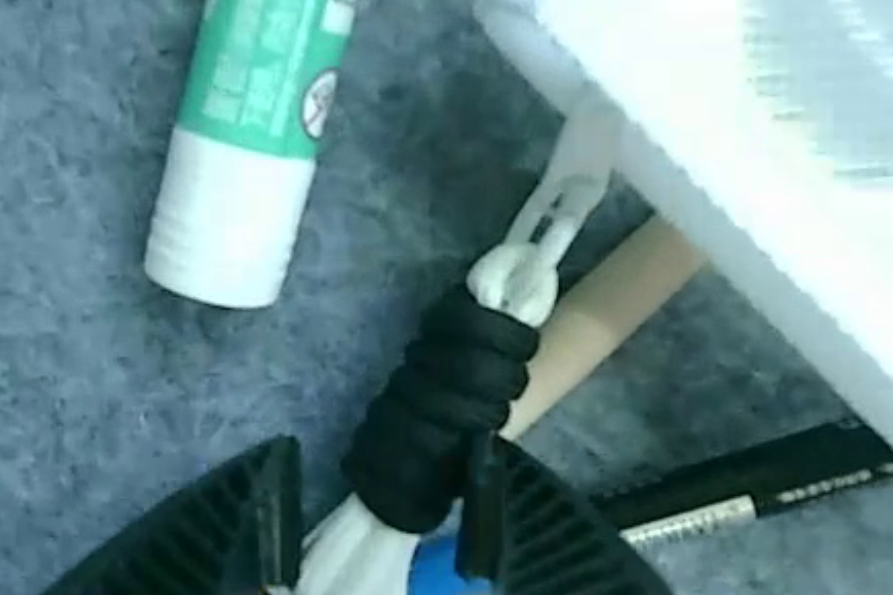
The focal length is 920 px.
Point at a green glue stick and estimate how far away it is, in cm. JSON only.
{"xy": [278, 48], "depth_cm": 11.7}
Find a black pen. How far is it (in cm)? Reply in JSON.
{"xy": [754, 474], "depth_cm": 13.7}
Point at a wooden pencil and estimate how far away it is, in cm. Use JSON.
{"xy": [610, 310], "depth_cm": 13.5}
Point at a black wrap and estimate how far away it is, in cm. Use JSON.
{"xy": [434, 397], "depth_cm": 12.4}
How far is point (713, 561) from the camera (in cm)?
15.4
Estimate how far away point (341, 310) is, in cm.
14.4
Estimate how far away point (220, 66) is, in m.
0.118
